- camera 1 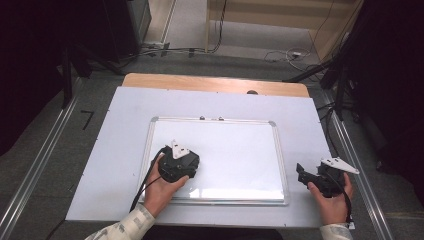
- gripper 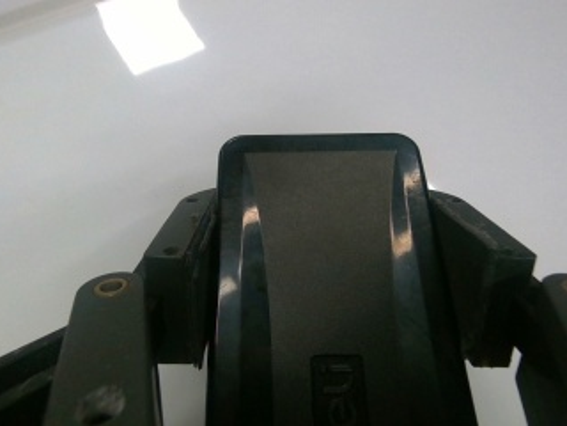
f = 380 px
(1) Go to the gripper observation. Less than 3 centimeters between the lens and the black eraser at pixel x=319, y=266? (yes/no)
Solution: no
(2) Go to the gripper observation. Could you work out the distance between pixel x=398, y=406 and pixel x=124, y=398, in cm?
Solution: 4.6
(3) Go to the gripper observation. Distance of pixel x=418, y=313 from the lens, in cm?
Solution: 7.5
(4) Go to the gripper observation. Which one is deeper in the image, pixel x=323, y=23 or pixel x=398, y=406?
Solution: pixel x=323, y=23
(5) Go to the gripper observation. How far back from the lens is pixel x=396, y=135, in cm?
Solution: 9.5
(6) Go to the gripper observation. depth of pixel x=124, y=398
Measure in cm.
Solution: 4.5
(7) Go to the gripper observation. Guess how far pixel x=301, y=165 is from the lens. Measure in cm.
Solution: 9.0
